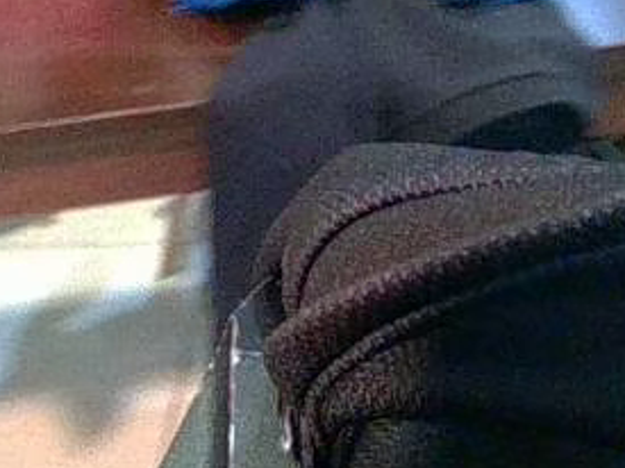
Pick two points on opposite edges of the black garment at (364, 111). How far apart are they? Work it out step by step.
Physical size: about 22.4 cm
Endpoints: (211, 186), (559, 18)
Apparent size = sqrt((559 - 211)^2 + (186 - 18)^2) = 386 px
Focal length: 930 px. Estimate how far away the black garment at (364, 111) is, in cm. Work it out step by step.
Distance from the camera = focal length * physical size / apparent size = 930 * 22.4 / 386 = 54.0 cm
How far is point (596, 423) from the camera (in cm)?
6.9
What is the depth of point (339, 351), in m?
0.08
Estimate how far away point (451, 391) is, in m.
0.07
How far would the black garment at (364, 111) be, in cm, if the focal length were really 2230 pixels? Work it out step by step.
Distance from the camera = focal length * physical size / apparent size = 2230 * 22.4 / 386 = 129.4 cm
